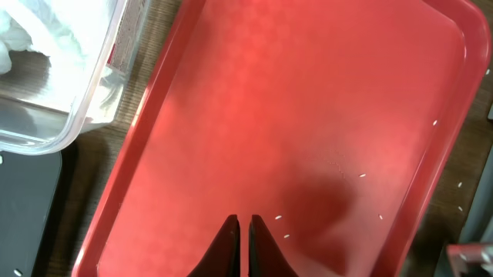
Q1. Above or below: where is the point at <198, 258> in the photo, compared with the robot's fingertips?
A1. below

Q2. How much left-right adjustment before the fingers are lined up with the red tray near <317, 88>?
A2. right by 70 mm

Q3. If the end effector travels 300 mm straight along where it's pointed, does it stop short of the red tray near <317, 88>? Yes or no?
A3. no

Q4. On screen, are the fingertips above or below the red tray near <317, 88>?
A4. below

